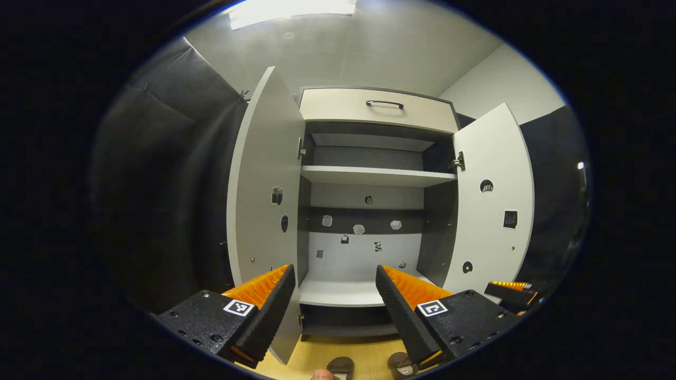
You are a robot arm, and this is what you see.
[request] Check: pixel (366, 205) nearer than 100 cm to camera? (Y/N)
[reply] Y
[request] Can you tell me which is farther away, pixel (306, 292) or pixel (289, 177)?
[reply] pixel (306, 292)
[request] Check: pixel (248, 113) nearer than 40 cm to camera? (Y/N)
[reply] Y
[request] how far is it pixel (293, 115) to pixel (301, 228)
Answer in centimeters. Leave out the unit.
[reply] 37.9
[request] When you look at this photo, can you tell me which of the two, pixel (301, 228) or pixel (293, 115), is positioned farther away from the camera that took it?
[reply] pixel (301, 228)
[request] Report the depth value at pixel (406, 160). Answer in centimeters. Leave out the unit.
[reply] 65.2
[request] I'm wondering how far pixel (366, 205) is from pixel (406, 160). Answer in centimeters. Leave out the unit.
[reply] 27.5
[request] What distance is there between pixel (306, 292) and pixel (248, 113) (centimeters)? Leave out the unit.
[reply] 55.4
